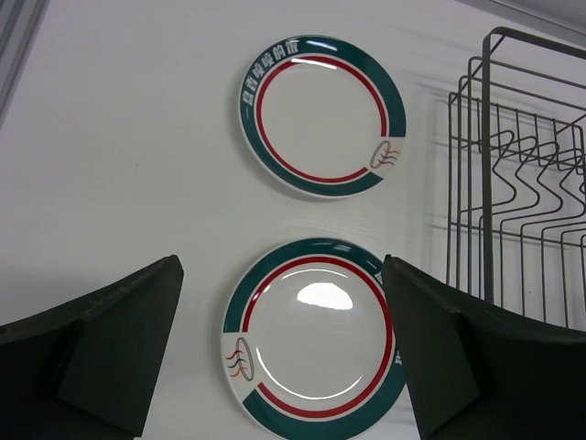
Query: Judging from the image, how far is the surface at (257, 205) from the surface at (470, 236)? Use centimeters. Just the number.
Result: 22.8
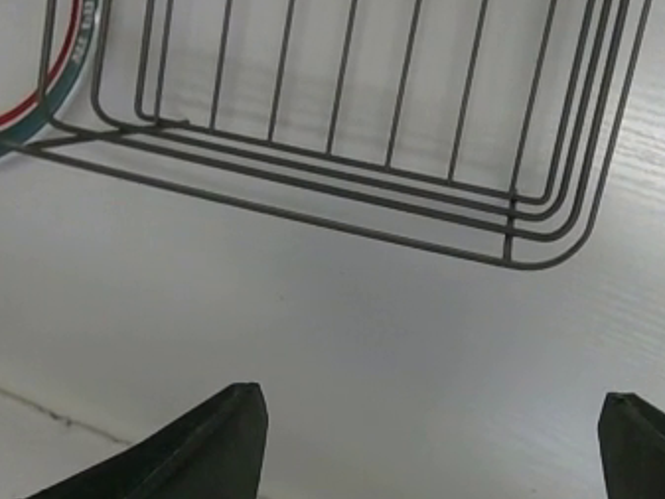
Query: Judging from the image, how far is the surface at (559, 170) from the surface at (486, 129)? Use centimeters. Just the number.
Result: 4.0
